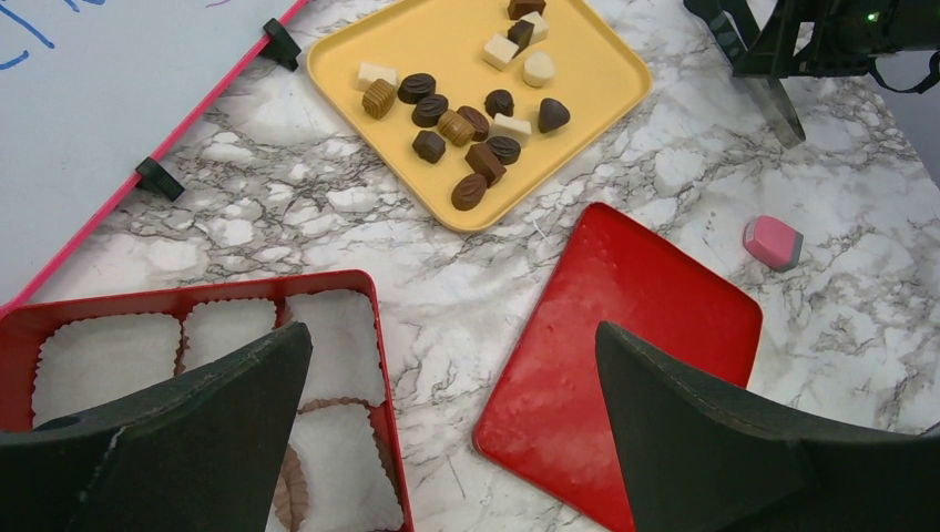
From the camera's view, to reach the red box at (30, 324), which way must the yellow tray at (426, 36) travel horizontally? -> left
Is the yellow tray at (426, 36) supposed to come closer to the camera or go farther from the camera to get to the red box at (30, 324)? -> closer
To get the red box at (30, 324) to the yellow tray at (426, 36), which way does it have to go in the frame: down or up? -> up
